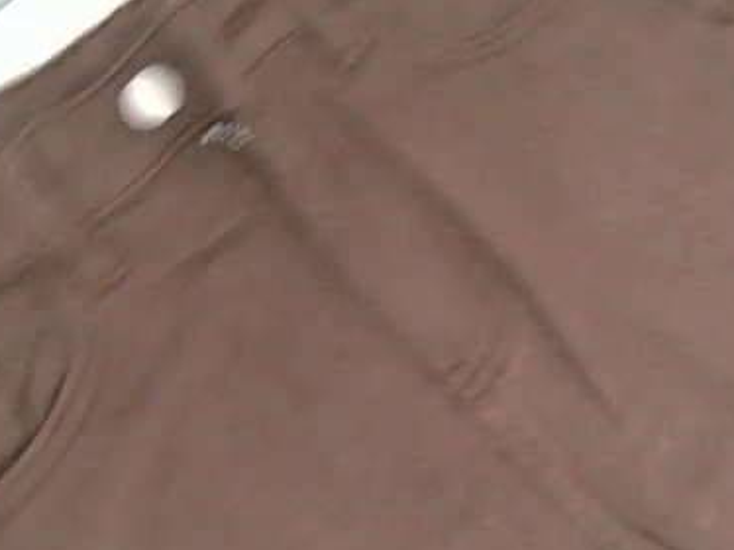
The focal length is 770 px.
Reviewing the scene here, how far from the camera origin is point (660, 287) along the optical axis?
30.3cm

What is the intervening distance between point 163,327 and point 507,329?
0.123 metres

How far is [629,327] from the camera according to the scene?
29.7 centimetres

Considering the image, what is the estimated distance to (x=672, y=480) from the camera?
11.34 inches

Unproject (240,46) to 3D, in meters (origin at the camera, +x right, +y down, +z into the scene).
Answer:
(-0.045, -0.081, 0.281)

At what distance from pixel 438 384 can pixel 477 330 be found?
0.98 inches

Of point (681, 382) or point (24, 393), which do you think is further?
point (681, 382)

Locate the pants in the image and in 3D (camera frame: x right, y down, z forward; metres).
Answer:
(389, 362), at (0.008, 0.031, 0.270)

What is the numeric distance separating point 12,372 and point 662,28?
0.926ft

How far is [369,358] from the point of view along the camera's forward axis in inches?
10.58

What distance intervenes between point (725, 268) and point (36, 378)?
26.2cm

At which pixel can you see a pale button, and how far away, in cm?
(152, 99), 26.9 cm

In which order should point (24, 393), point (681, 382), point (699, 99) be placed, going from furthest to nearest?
point (699, 99), point (681, 382), point (24, 393)

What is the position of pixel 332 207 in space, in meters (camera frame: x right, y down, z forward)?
(-0.012, -0.024, 0.277)

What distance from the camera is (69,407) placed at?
9.49 inches

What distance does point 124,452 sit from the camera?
24.2 cm

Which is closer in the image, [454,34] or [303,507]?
[303,507]

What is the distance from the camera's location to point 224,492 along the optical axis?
0.812 ft

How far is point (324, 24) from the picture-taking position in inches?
11.45
